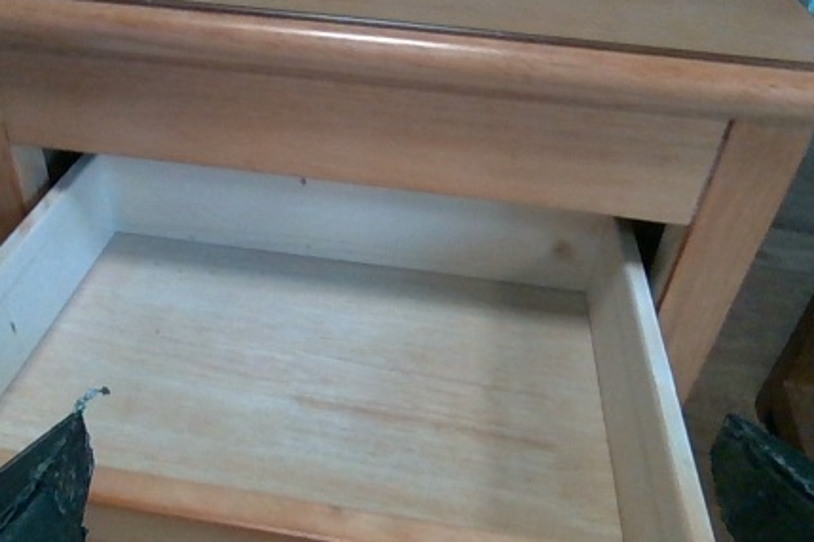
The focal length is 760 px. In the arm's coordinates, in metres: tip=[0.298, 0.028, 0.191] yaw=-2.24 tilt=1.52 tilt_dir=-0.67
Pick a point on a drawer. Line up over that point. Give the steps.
Drawer: pixel (388, 427)
Spot straight below the gripper: below the picture
Error right in the picture: about 0.030 m
Error up in the picture: about 0.224 m
Picture right, in the arm's axes = (cos(yaw), sin(yaw)) = (cos(-2.24), sin(-2.24)) = (-0.620, -0.784)
Picture up, in the arm's axes = (-sin(yaw), cos(yaw)) = (0.784, -0.620)
Move = error right * picture right + error up * picture up = 0.030 * (-0.620, -0.784) + 0.224 * (0.784, -0.620) = (0.157, -0.162) m
Goal = tip + move = (0.298, 0.028) + (0.157, -0.162) = (0.455, -0.134) m
Length of the move = sqrt(0.157^2 + (-0.162)^2) = 0.226 m
Lined up before moving (within 0.02 m)? 0.226 >= 0.02, so no
